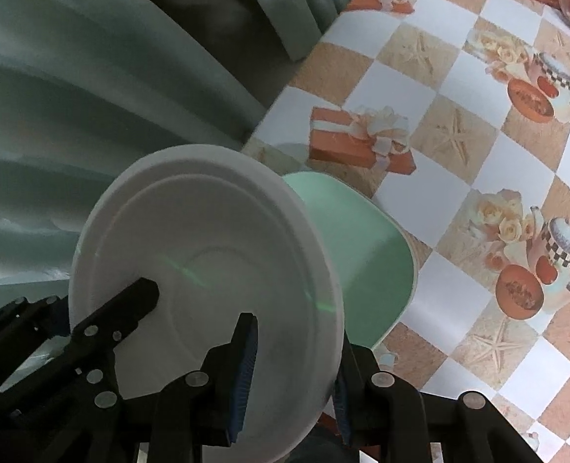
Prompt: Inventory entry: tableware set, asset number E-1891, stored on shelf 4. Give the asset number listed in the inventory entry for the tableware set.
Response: The asset number is E-1891.

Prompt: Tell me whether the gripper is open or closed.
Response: The gripper is closed on the rim of the white dish.

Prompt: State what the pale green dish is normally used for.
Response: Serving or holding food

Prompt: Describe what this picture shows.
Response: A black gripper holds a round white dish near a pale green plate on a table covered with a checkered, patterned cloth, with grey-green fabric hanging behind it.

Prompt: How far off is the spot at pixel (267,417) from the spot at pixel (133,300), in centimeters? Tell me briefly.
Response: Around 8.3cm.

